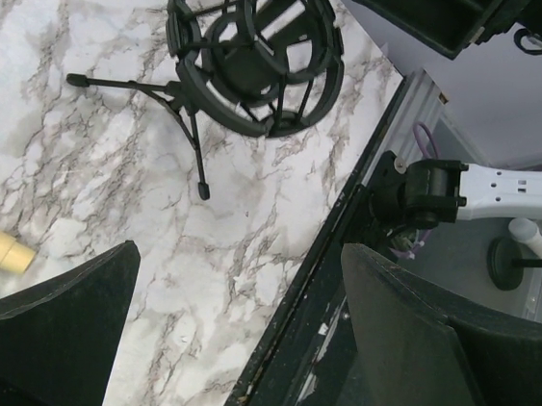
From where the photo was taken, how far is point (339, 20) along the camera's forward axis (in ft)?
2.08

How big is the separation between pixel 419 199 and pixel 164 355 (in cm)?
36.7

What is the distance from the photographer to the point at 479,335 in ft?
0.20

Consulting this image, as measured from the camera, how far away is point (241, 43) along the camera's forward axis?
169mm

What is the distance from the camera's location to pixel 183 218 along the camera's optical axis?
443mm

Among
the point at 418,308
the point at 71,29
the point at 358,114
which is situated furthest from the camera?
the point at 358,114

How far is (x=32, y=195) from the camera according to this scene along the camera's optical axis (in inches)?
14.30

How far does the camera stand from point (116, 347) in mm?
124

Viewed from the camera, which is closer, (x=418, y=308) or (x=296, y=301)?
(x=418, y=308)

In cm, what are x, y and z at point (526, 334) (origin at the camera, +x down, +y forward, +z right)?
(2.1, 6.1, 4.1)

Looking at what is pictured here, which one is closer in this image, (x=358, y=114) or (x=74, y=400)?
(x=74, y=400)

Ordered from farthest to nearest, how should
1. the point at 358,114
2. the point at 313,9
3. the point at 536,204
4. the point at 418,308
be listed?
the point at 358,114 > the point at 536,204 > the point at 313,9 > the point at 418,308

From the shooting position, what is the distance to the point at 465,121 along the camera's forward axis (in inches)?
30.40

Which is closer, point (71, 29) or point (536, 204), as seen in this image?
point (71, 29)

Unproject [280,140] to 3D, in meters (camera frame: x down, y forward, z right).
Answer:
(-0.087, 0.534, 0.013)

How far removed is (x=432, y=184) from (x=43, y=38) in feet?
1.59

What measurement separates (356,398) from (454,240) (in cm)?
34.7

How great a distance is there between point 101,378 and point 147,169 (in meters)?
0.34

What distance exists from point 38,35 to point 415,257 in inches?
24.17

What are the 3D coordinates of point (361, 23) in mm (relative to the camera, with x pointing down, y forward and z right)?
(-325, 687, 163)

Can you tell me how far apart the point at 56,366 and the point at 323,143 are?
526 mm

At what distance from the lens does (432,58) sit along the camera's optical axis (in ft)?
2.30

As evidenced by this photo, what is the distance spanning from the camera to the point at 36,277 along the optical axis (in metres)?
0.35
